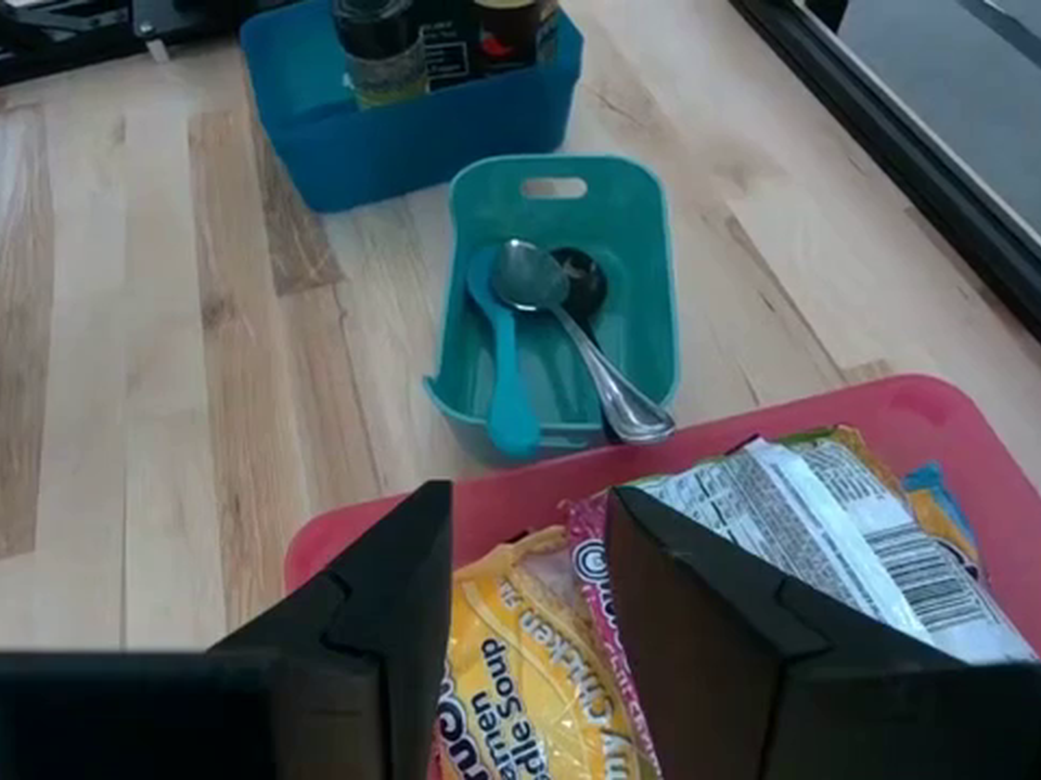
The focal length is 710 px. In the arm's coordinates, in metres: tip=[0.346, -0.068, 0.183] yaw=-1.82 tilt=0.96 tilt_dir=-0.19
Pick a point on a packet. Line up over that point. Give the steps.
Packet: pixel (532, 713)
Where the gripper would land: (537, 706)
Error right in the picture ~ -0.002 m
Error up in the picture ~ -0.001 m
Picture right, in the arm's axes = (cos(yaw), sin(yaw)) = (cos(-1.82), sin(-1.82)) = (-0.247, -0.969)
Picture up, in the arm's axes = (-sin(yaw), cos(yaw)) = (0.969, -0.247)
Move = error right * picture right + error up * picture up = -0.002 * (-0.247, -0.969) + (-0.001) * (0.969, -0.247) = (0.000, 0.002) m
New position = tip + move = (0.346, -0.068) + (0.000, 0.002) = (0.346, -0.066) m
Distance to move = sqrt(0.000**2 + 0.002**2) = 0.002 m
Already lined up (within 0.02 m)? 0.002 < 0.02, so yes
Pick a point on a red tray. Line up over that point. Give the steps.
Red tray: pixel (922, 423)
Where the gripper would land: (537, 706)
Error right in the picture ~ 0.150 m
Error up in the picture ~ 0.093 m
Picture right, in the arm's axes = (cos(yaw), sin(yaw)) = (cos(-1.82), sin(-1.82)) = (-0.247, -0.969)
Picture up, in the arm's axes = (-sin(yaw), cos(yaw)) = (0.969, -0.247)
Move = error right * picture right + error up * picture up = 0.150 * (-0.247, -0.969) + 0.093 * (0.969, -0.247) = (0.053, -0.168) m
New position = tip + move = (0.346, -0.068) + (0.053, -0.168) = (0.399, -0.236) m
Distance to move = sqrt(0.053**2 + (-0.168)**2) = 0.176 m
Already lined up (within 0.02 m)? 0.176 >= 0.02, so no
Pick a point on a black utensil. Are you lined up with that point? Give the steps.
Black utensil: pixel (588, 295)
Where the gripper would land: (537, 706)
Error right in the picture ~ 0.038 m
Error up in the picture ~ 0.203 m
Picture right, in the arm's axes = (cos(yaw), sin(yaw)) = (cos(-1.82), sin(-1.82)) = (-0.247, -0.969)
Picture up, in the arm's axes = (-sin(yaw), cos(yaw)) = (0.969, -0.247)
Move = error right * picture right + error up * picture up = 0.038 * (-0.247, -0.969) + 0.203 * (0.969, -0.247) = (0.187, -0.087) m
New position = tip + move = (0.346, -0.068) + (0.187, -0.087) = (0.533, -0.155) m
Distance to move = sqrt(0.187**2 + (-0.087)**2) = 0.206 m
Lined up (within 0.02 m)? 0.206 >= 0.02, so no
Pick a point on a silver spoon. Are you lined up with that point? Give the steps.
Silver spoon: pixel (525, 274)
Where the gripper would land: (537, 706)
Error right in the picture ~ 0.006 m
Error up in the picture ~ 0.214 m
Picture right, in the arm's axes = (cos(yaw), sin(yaw)) = (cos(-1.82), sin(-1.82)) = (-0.247, -0.969)
Picture up, in the arm's axes = (-sin(yaw), cos(yaw)) = (0.969, -0.247)
Move = error right * picture right + error up * picture up = 0.006 * (-0.247, -0.969) + 0.214 * (0.969, -0.247) = (0.206, -0.059) m
New position = tip + move = (0.346, -0.068) + (0.206, -0.059) = (0.552, -0.127) m
Distance to move = sqrt(0.206**2 + (-0.059)**2) = 0.214 m
Lined up (within 0.02 m)? 0.214 >= 0.02, so no
